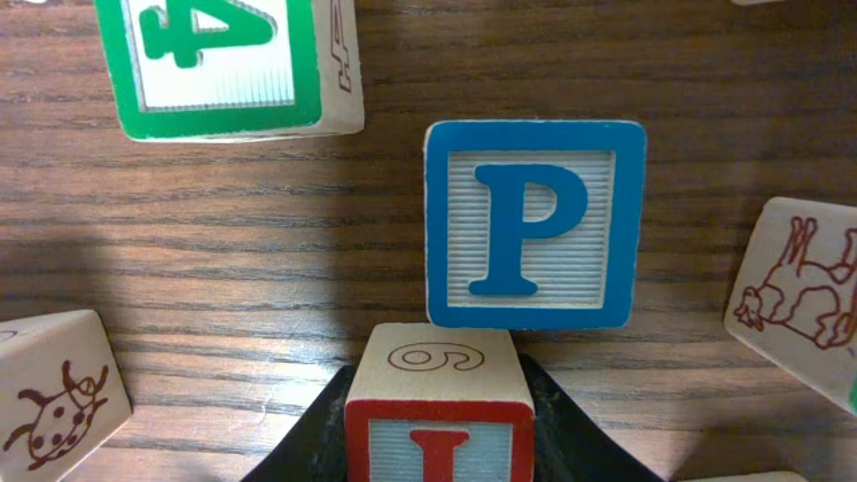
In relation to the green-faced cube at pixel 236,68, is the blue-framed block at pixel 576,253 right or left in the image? right
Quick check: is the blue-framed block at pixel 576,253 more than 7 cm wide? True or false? false
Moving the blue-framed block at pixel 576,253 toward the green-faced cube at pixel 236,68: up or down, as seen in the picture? up
